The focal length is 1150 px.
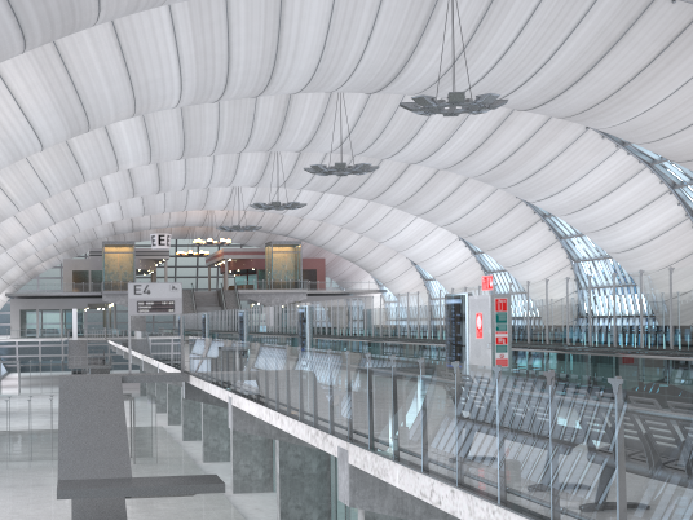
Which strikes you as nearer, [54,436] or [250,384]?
[250,384]

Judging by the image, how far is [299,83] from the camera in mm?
50344

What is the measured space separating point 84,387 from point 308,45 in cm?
2104

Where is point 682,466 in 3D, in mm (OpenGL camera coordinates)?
(1777, -1097, -6147)

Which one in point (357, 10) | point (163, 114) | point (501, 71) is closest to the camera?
point (357, 10)

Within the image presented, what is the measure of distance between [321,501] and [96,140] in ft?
112

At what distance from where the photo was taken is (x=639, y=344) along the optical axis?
1959 cm

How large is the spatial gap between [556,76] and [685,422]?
4575 cm

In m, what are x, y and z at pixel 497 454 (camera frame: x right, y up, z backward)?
(1.14, -1.48, -8.75)

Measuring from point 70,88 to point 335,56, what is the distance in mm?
10944

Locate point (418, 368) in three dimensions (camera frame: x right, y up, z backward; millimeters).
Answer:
(666, -1010, -10721)

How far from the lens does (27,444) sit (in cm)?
5034

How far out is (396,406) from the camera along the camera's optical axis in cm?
1144

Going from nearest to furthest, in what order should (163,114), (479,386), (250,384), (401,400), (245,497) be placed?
(479,386)
(401,400)
(250,384)
(245,497)
(163,114)

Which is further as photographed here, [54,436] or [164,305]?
[54,436]

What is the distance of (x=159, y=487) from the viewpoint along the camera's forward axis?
2432 centimetres

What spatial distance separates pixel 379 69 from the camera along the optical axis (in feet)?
162

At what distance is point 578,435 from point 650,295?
12.4 metres

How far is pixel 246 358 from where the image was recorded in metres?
21.2

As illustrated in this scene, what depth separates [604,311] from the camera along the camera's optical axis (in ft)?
68.4

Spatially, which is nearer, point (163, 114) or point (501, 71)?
point (501, 71)

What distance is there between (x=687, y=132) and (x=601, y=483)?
48.8 m

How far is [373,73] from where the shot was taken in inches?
1966
